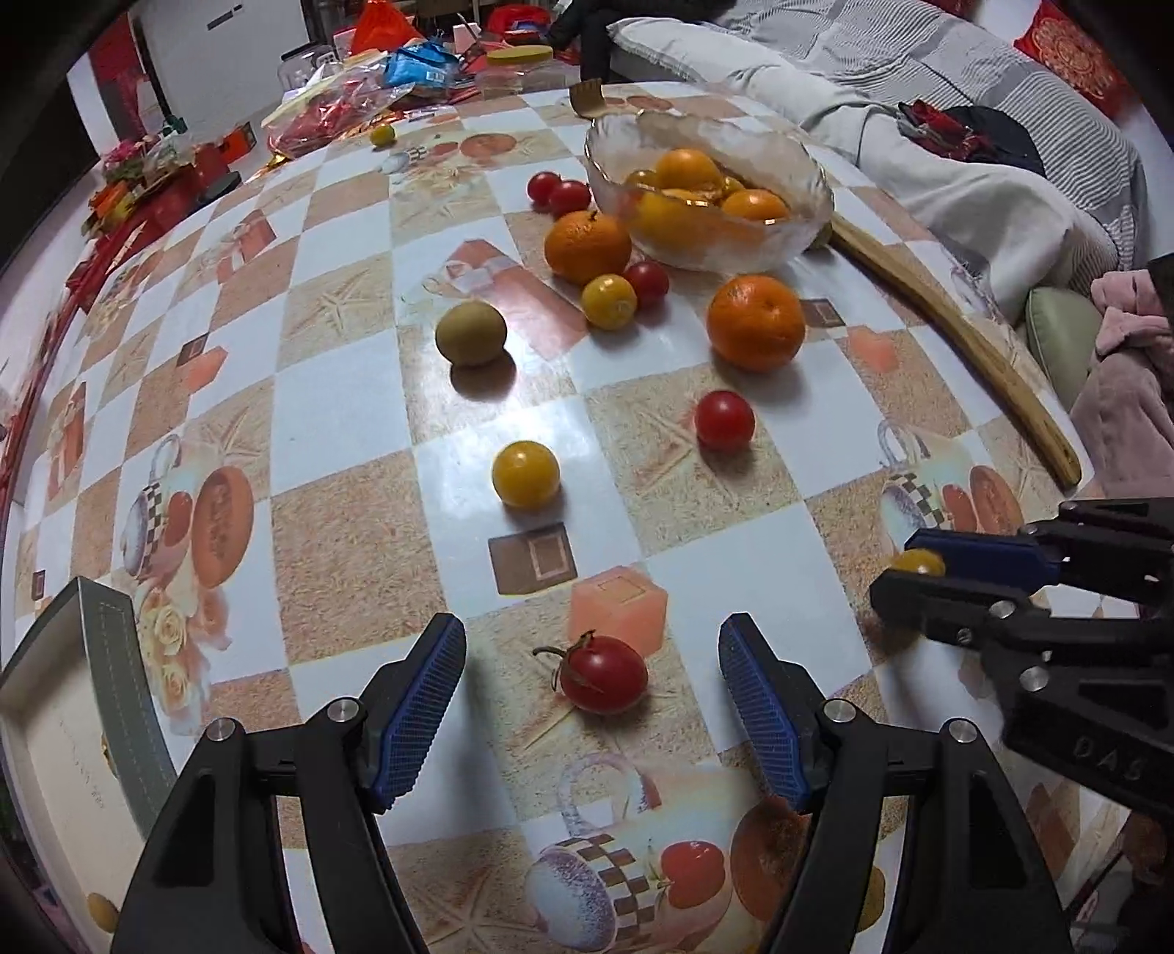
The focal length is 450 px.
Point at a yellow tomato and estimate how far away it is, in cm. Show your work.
Pixel: (525, 474)
Edge pixels: (526, 440), (526, 511)
Span in the image = 511 - 440 = 71 px
Physical span ≈ 2.2 cm
Distance from the camera = focal length × physical span / span in the image = 450 × 2.2 / 71 = 13.9 cm
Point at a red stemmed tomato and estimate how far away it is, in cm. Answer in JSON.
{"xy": [604, 674], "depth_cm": 11.0}
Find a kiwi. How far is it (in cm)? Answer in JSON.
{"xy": [470, 335], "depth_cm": 15.0}
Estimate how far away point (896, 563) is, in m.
0.123
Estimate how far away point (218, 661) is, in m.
0.119
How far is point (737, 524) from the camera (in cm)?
14.6
